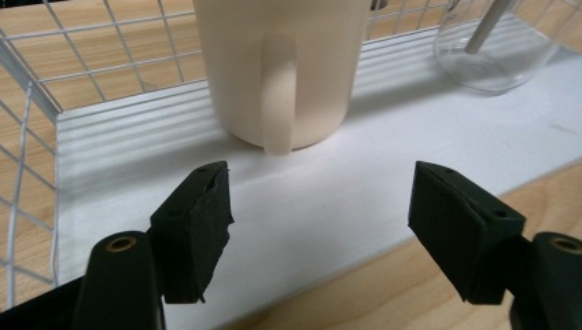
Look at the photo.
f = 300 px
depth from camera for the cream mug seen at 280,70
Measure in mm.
99
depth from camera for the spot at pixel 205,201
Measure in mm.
79
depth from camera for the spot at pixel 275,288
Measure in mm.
131
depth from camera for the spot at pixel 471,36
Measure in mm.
186
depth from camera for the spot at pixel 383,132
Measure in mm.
186
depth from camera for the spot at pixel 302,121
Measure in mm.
153
